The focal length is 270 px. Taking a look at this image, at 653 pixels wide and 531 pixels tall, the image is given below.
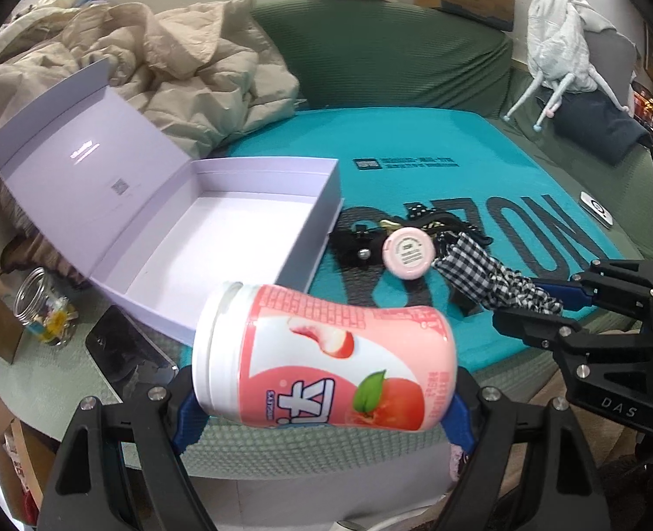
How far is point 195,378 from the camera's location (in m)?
0.07

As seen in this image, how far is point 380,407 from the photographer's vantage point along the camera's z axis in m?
0.07

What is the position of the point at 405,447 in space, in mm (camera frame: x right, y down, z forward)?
(74, 170, 201)

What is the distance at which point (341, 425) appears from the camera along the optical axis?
0.08m

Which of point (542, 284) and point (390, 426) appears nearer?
point (390, 426)

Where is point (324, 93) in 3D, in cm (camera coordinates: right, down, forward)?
(-0.4, -44.3, 59.1)

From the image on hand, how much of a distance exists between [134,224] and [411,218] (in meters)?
0.34

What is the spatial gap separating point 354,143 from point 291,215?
0.776ft

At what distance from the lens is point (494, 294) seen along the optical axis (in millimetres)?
126

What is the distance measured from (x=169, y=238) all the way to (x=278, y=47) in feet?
1.74

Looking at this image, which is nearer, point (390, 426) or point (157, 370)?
point (390, 426)

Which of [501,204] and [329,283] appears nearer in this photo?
[329,283]

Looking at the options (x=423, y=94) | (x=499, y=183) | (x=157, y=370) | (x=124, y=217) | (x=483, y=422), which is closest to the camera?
(x=483, y=422)

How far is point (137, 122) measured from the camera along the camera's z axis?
0.910ft

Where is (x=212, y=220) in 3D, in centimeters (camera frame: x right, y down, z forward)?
(-14.9, -5.9, 32.5)

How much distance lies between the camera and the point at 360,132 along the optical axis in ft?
1.60

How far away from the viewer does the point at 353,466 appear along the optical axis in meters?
0.20

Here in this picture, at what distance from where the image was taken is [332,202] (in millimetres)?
288

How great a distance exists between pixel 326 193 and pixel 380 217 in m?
0.09

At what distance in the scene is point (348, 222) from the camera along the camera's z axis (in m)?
0.31

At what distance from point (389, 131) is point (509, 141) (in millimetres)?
302

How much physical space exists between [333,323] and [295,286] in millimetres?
142

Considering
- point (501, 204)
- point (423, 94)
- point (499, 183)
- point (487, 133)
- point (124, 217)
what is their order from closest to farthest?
point (124, 217), point (501, 204), point (499, 183), point (487, 133), point (423, 94)
